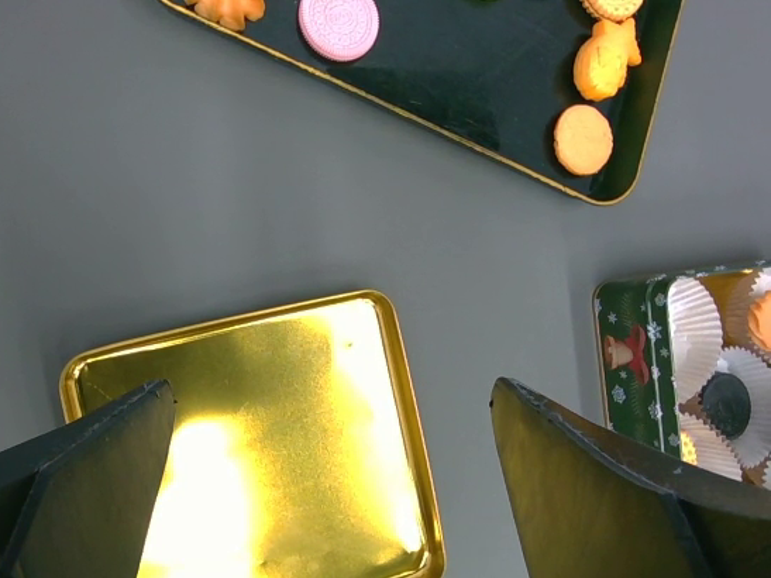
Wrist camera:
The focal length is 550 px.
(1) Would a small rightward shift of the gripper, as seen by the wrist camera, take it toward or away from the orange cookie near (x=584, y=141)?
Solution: Toward.
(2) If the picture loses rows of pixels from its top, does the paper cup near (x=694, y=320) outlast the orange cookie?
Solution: Yes.
